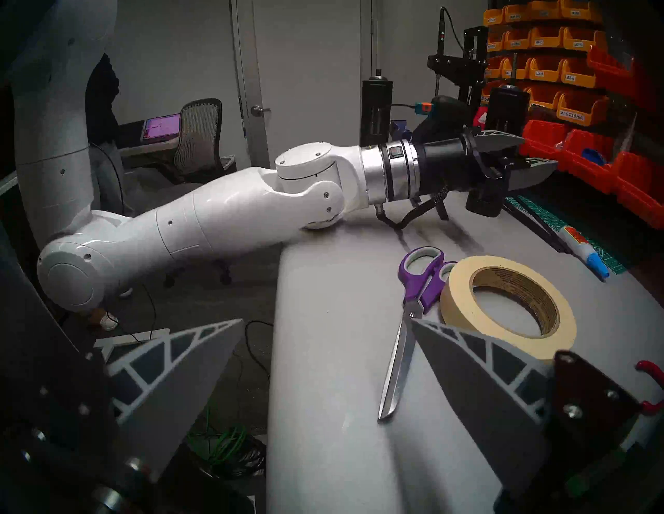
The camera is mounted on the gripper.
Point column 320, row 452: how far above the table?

0.0 cm

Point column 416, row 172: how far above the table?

9.2 cm

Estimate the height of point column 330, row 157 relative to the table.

10.7 cm

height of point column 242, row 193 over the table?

8.1 cm

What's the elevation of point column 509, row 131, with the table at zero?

13.6 cm

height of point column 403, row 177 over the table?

8.5 cm

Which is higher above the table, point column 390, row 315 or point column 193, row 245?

Point column 193, row 245

